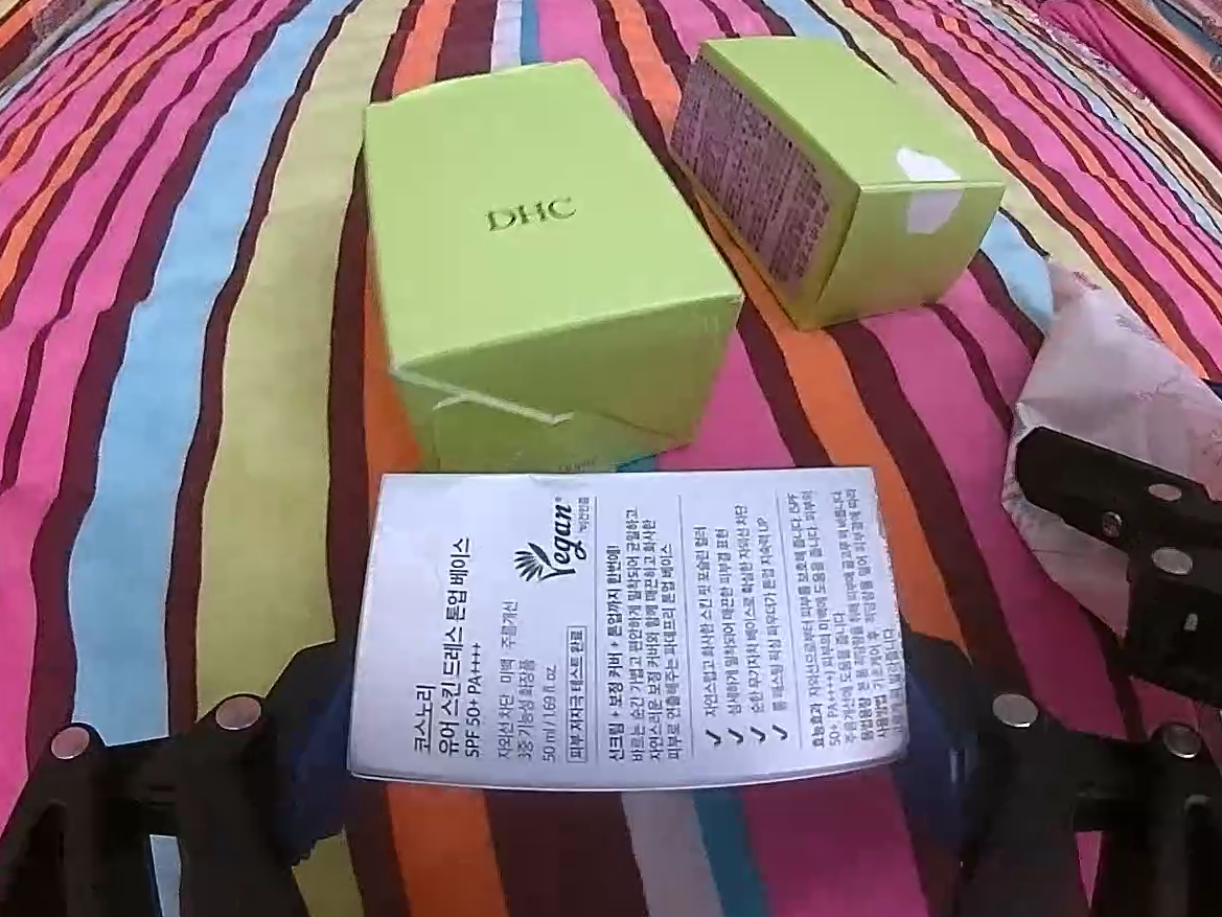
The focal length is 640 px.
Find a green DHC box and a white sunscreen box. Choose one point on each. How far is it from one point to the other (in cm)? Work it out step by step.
Green DHC box: pixel (544, 258), depth ≈ 9.7 cm
White sunscreen box: pixel (626, 629), depth ≈ 8.2 cm
Gap across the image ≈ 5.4 cm
Depth gap = 9.7 − 8.2 = 1.5 cm
Straight-line distance = √(gap across the image² + depth gap²) = √(5.4² + 1.5²) = 5.6 cm
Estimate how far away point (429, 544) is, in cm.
8.6
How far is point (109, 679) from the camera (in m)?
0.091
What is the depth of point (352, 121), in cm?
20.3
